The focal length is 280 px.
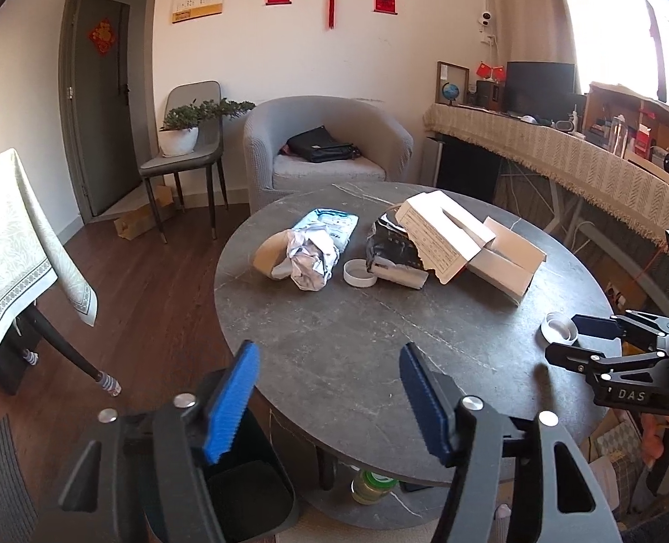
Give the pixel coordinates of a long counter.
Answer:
(581, 159)

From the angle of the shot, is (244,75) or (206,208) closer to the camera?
(244,75)

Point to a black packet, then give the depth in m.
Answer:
[393, 255], 0.239 m

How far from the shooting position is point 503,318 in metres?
0.215

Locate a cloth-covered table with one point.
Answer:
(4, 255)

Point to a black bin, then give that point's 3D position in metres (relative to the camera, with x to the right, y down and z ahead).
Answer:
(247, 497), at (-0.182, 0.482, 0.434)

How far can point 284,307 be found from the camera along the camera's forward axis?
0.721 feet

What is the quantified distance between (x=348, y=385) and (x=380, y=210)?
0.277 meters

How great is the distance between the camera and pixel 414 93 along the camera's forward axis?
1.462 m

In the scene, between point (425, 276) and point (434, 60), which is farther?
point (434, 60)

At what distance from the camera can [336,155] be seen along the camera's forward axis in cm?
123.9

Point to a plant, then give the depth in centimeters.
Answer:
(179,140), 113.6 centimeters

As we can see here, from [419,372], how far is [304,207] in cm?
32.8

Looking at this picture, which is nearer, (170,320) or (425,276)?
(425,276)

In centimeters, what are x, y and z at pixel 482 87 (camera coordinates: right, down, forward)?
(95.1, -117.2, 132.6)

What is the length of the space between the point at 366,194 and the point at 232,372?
1.290 feet

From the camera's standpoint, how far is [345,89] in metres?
1.421

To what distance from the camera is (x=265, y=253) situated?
0.765 feet

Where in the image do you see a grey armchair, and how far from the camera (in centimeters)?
(329, 154), 122.6 centimeters

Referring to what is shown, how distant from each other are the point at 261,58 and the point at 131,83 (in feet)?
5.417

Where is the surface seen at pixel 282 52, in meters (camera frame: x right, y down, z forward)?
(-0.289, -1.252, 1.230)

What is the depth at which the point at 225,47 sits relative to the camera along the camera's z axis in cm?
114.8

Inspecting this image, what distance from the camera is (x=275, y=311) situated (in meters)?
0.216
